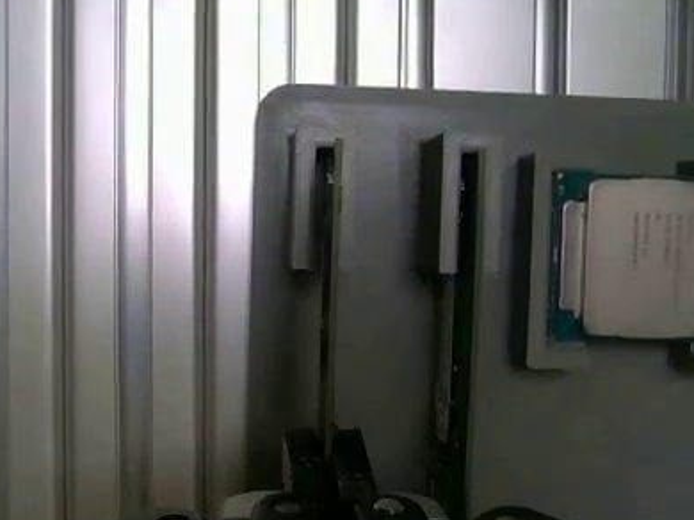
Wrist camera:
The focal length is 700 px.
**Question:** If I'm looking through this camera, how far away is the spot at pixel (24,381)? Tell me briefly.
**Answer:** It's about 19.0 centimetres away.

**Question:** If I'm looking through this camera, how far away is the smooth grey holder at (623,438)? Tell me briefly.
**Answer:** It's about 21.1 centimetres away.

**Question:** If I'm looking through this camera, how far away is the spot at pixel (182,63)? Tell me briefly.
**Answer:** It's about 19.4 centimetres away.

